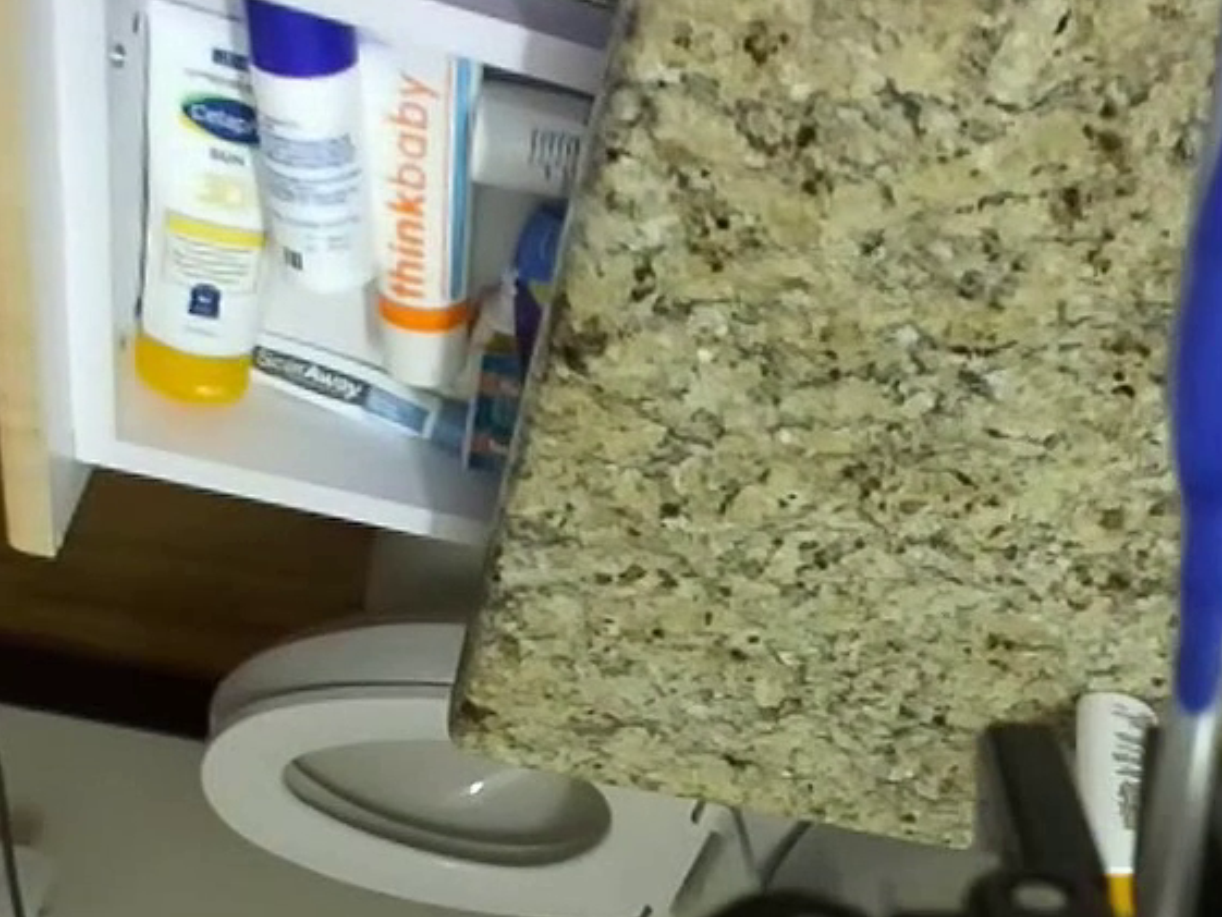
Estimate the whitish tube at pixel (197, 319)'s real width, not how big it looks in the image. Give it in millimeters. about 40 mm
